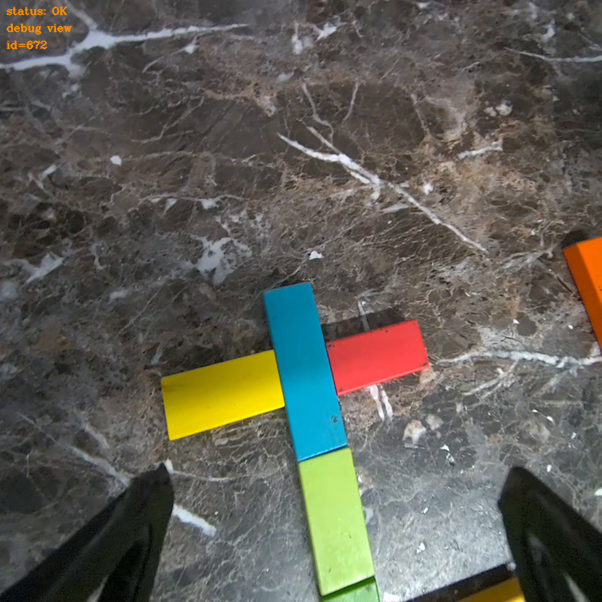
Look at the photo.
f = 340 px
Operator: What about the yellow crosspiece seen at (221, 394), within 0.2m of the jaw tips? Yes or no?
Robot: yes
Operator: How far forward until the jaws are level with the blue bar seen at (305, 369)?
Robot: 0.089m
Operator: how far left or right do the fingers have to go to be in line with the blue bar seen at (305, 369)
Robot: 0.014m left
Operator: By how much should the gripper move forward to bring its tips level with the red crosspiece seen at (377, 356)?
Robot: 0.101m
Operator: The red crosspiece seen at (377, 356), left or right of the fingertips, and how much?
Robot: 0.028m right
